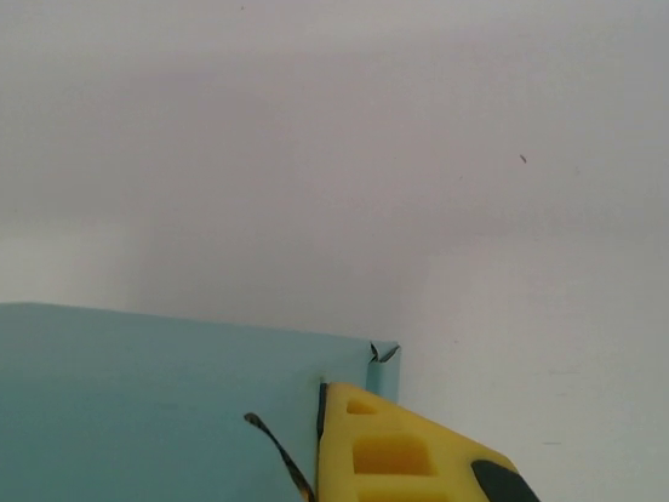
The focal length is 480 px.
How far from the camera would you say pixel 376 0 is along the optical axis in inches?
12.17

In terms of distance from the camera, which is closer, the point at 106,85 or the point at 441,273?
the point at 441,273

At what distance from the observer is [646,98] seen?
0.897ft

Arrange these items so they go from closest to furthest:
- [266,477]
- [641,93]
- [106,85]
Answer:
1. [266,477]
2. [641,93]
3. [106,85]

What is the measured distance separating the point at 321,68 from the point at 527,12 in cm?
13.5

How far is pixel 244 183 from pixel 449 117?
12.8 cm

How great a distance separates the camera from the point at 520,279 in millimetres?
251

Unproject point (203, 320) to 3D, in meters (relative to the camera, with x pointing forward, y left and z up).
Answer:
(0.258, 0.072, -0.038)

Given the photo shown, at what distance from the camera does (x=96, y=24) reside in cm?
32.6

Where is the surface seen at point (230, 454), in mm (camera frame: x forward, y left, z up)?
(73, 16, -31)

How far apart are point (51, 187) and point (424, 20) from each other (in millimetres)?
262

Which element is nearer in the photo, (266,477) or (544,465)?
(266,477)

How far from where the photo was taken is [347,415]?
0.080 meters

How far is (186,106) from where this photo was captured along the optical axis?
0.299 m

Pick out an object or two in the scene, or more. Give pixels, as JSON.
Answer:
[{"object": "box", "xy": [108, 420]}]

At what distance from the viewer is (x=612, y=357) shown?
9.32 inches

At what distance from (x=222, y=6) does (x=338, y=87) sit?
109mm

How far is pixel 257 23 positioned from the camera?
31.3cm
